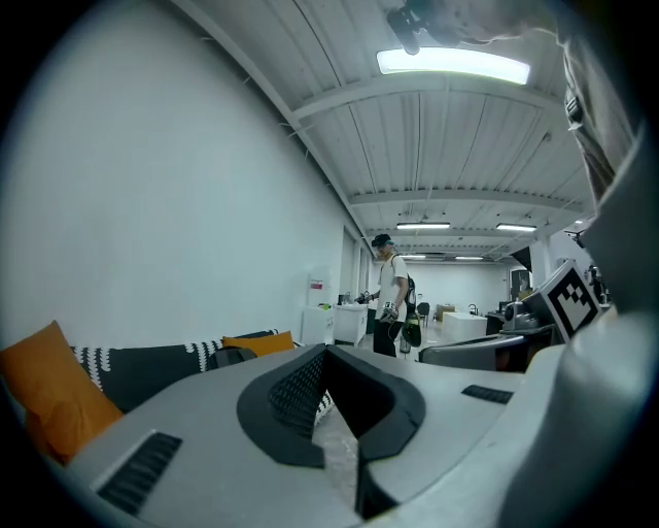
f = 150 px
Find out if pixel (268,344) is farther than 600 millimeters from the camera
yes
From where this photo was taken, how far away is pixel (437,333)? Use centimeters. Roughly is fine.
The depth is 374 centimeters.
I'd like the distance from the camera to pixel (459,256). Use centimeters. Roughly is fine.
It's about 458 centimeters away.
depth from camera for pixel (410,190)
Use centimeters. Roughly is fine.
Close to 246 centimeters.
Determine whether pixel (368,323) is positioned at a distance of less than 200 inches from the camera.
yes
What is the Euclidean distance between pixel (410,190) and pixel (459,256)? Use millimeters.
Estimated: 3938 millimeters.
